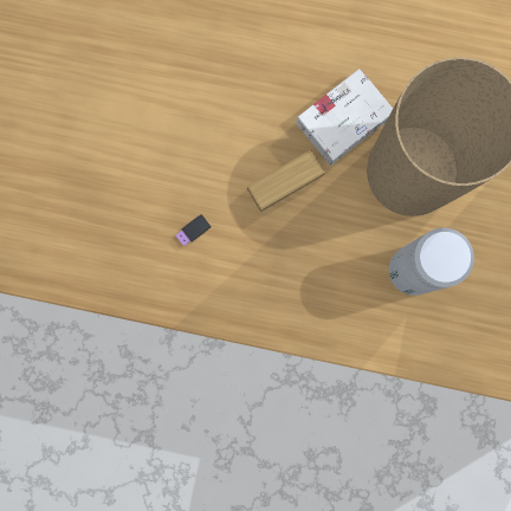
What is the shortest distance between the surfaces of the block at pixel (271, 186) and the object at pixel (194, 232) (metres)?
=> 0.053 meters
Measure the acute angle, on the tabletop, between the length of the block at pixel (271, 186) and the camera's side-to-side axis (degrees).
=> 30°
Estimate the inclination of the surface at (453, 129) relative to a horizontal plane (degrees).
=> 88°
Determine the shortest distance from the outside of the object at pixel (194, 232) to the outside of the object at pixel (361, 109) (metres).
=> 0.140 meters
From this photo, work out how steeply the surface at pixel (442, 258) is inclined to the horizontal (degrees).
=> 0°
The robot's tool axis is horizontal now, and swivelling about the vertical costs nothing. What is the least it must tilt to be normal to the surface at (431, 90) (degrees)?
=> 1°
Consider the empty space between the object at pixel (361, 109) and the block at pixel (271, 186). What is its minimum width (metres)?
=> 0.008 meters
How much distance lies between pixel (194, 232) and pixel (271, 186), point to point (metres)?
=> 0.094 meters
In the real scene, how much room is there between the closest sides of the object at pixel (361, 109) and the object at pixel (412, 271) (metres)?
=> 0.115 meters
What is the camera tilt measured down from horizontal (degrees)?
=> 84°
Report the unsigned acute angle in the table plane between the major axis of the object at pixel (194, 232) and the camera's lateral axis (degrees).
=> 38°
